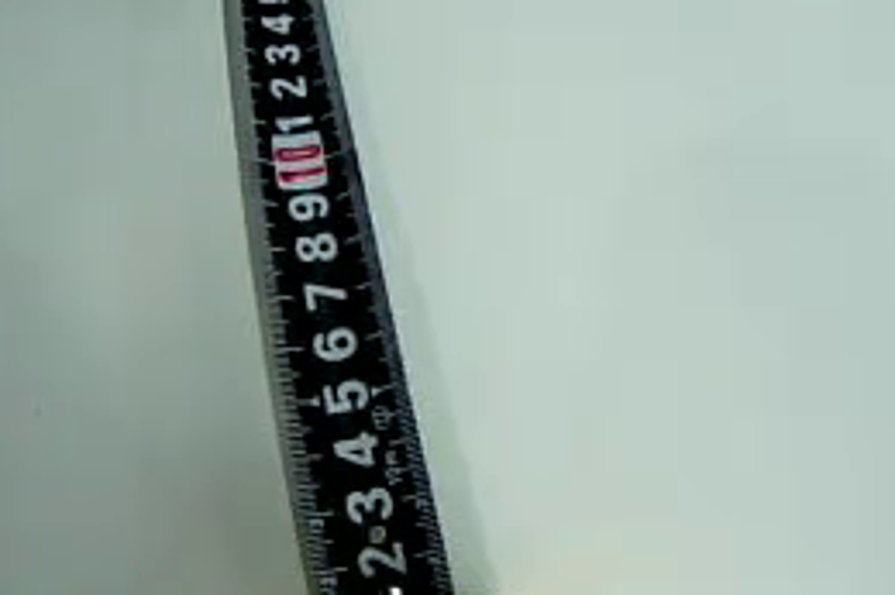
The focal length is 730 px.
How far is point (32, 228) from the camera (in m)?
0.163
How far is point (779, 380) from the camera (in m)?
0.138
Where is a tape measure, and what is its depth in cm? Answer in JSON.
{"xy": [359, 493], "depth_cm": 12.1}
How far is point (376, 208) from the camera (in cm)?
15.7
